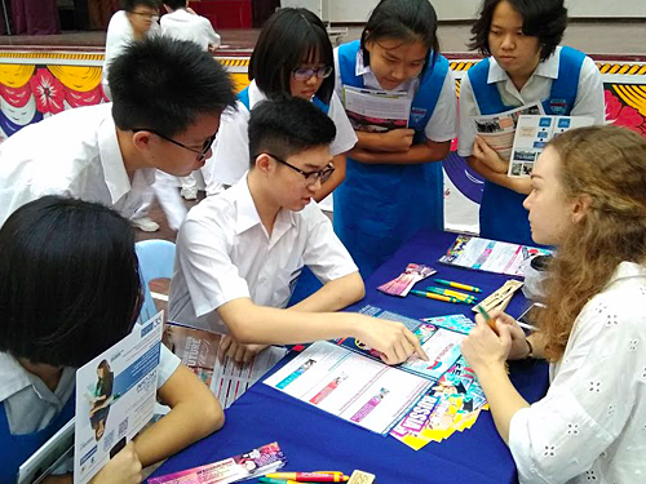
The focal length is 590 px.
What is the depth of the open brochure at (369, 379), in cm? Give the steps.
Endpoints: (263, 383), (461, 335)
Actual size ≈ 40.1 cm
Apparent size = √((461 − 263)² + (383 − 335)²) = 204 px
Depth = focal length × actual size / apparent size = 590 × 40.1 / 204 = 116.0 cm
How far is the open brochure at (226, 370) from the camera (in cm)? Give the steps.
Endpoints: (167, 323), (236, 400)
Actual size ≈ 24.6 cm
Apparent size = √((236 − 167)² + (400 − 323)²) = 103 px
Depth = focal length × actual size / apparent size = 590 × 24.6 / 103 = 140.9 cm
